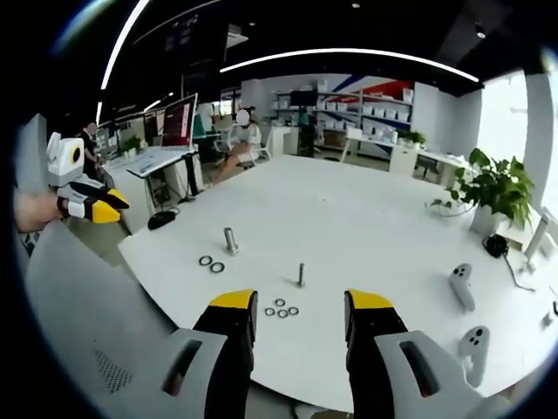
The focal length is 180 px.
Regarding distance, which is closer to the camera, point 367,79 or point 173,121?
point 173,121

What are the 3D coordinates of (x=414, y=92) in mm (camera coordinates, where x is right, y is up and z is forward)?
(3363, 3297, 3521)

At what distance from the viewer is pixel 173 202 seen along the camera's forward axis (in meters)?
2.027

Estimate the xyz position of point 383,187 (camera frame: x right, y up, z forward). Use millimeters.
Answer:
(436, 113, 824)

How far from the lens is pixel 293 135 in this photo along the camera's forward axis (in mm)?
3982

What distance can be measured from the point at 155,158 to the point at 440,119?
588.3cm

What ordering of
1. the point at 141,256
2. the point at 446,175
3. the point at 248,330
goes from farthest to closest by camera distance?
the point at 446,175 > the point at 141,256 > the point at 248,330

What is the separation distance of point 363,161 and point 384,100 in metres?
2.001

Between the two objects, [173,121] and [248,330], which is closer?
[248,330]

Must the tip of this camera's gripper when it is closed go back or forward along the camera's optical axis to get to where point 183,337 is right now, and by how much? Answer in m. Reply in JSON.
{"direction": "back", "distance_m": 0.076}

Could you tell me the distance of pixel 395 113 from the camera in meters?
4.053

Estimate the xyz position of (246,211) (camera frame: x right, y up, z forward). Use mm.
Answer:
(-156, -4, 591)

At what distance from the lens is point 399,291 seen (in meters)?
0.311

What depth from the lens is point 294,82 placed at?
4.911 meters

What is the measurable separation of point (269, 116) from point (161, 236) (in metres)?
6.058

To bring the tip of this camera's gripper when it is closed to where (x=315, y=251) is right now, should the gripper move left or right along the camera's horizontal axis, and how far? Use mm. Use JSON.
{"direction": "right", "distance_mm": 40}

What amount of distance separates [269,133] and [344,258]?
349.9cm

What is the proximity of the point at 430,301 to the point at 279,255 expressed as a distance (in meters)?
0.363

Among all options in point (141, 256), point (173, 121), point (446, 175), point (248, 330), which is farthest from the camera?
point (446, 175)

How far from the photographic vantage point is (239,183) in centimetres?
81.2

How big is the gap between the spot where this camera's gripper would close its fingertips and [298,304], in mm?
209

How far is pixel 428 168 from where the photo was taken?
308.7cm

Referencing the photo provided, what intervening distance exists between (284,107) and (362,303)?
20.441 ft

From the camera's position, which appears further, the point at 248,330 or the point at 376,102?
the point at 376,102

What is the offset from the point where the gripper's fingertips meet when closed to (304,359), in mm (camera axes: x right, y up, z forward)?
(5, -167, 82)

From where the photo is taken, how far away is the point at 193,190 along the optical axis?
90.8 cm

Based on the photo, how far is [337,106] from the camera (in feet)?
15.619
